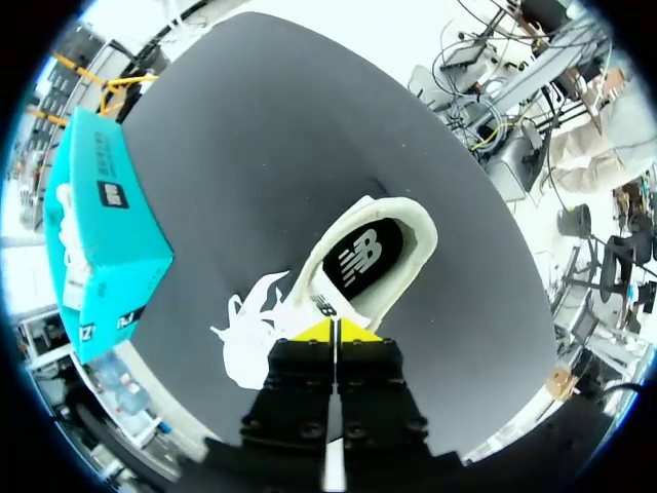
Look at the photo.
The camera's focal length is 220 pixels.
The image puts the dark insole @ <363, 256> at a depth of 21.2 centimeters.
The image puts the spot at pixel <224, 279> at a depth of 25.6 centimeters.
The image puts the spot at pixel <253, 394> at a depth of 26.3 centimeters.
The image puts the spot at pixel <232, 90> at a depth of 24.7 centimeters.
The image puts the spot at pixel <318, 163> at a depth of 24.8 centimeters.
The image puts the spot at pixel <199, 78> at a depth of 24.7 centimeters.
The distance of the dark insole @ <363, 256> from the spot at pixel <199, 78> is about 41.1 centimeters.
